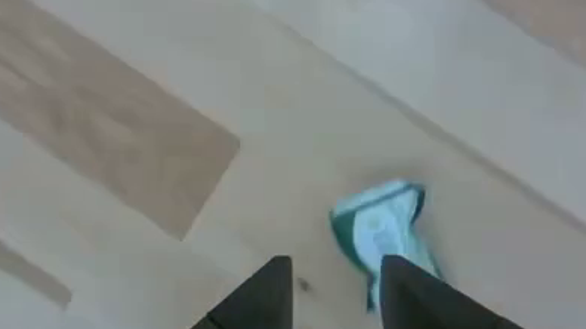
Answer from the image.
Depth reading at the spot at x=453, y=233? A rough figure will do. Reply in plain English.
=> It's about 18 cm away.
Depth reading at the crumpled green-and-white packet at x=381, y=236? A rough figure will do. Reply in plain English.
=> It's about 17 cm away.
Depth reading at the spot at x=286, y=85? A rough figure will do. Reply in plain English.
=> It's about 18 cm away.
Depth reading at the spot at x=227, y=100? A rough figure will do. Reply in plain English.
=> It's about 19 cm away.
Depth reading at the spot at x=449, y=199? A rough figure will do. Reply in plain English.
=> It's about 18 cm away.
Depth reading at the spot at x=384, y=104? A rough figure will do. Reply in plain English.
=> It's about 18 cm away.
